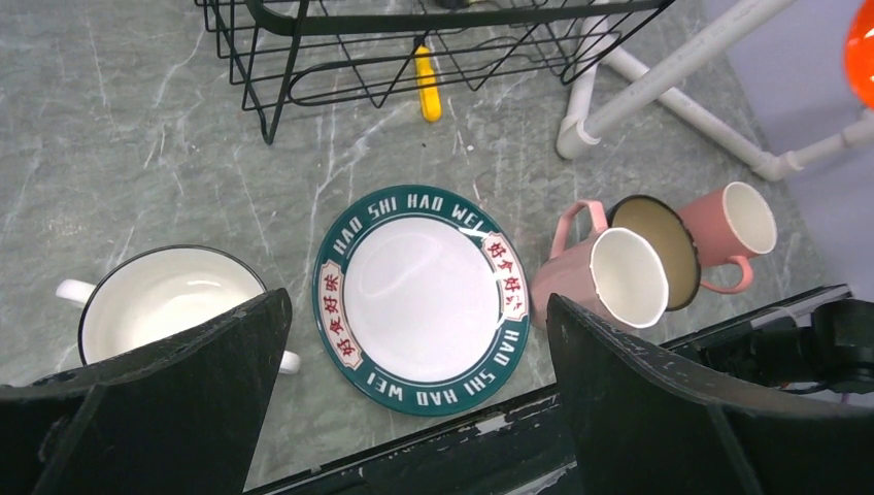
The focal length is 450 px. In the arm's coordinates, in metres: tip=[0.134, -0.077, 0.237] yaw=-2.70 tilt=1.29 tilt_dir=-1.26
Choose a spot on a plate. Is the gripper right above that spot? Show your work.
Plate: at (423, 294)
Spot straight below the gripper: (304, 370)
Offset right in the picture ~ 0.094 m
Offset up in the picture ~ 0.070 m
Picture right, in the arm's axes = (cos(yaw), sin(yaw)) = (cos(-2.70), sin(-2.70)) = (-0.904, -0.427)
Picture up, in the arm's axes = (-sin(yaw), cos(yaw)) = (0.427, -0.904)
Move = offset right * picture right + offset up * picture up = 0.094 * (-0.904, -0.427) + 0.070 * (0.427, -0.904) = (-0.055, -0.103) m
Target = tip + move = (0.134, -0.077) + (-0.055, -0.103) = (0.079, -0.180) m
Distance to move = sqrt((-0.055)**2 + (-0.103)**2) = 0.117 m
Lined up (within 0.02 m)? 0.117 >= 0.02, so no
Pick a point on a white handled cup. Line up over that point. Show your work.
White handled cup: at (165, 299)
Spot straight below the gripper: (304, 370)
Offset right in the picture ~ -0.100 m
Offset up in the picture ~ 0.038 m
Picture right, in the arm's axes = (cos(yaw), sin(yaw)) = (cos(-2.70), sin(-2.70)) = (-0.904, -0.427)
Picture up, in the arm's axes = (-sin(yaw), cos(yaw)) = (0.427, -0.904)
Move = offset right * picture right + offset up * picture up = -0.100 * (-0.904, -0.427) + 0.038 * (0.427, -0.904) = (0.107, 0.008) m
Target = tip + move = (0.134, -0.077) + (0.107, 0.008) = (0.241, -0.069) m
Distance to move = sqrt(0.107**2 + 0.008**2) = 0.107 m
Lined up to begin with (within 0.02 m)? 0.107 >= 0.02, so no
